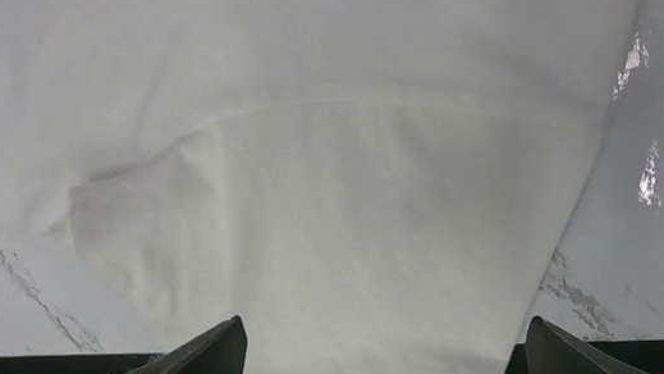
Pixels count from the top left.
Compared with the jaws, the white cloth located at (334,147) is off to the left.
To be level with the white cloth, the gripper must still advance 3.6 inches.
